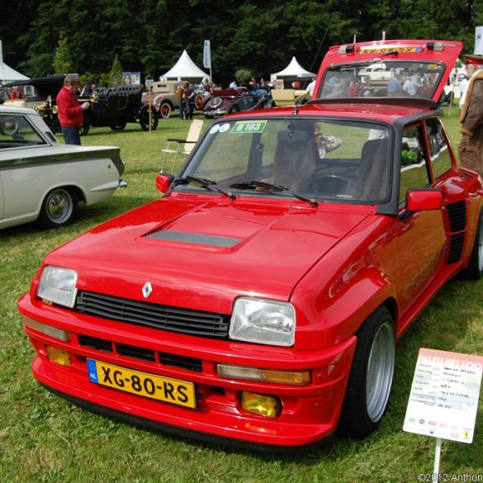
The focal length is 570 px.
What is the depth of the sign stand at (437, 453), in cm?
226.2
